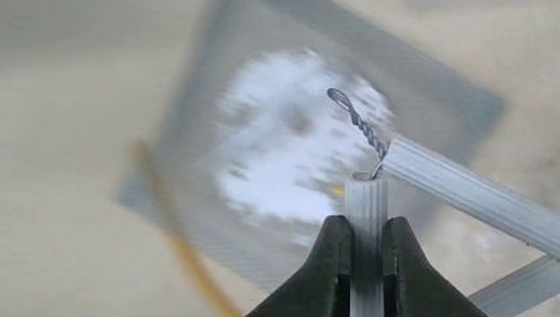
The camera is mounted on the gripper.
Between the point at <151, 12> and the point at <14, 245>, the one closer to the camera is the point at <151, 12>.
The scene depth at the point at <131, 230> is 294 mm.
The point at <51, 88> has a depth from the camera of 294 mm.
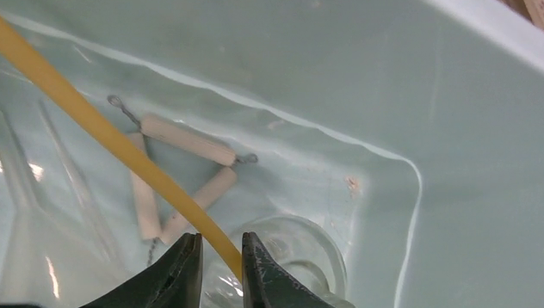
Between the point at <447, 27> and the point at <19, 162>, the one closer to the camera is the point at <447, 27>.
The scene depth at the point at <226, 190> is 210 mm.
The point at <171, 274> has a depth from the camera of 94 mm.
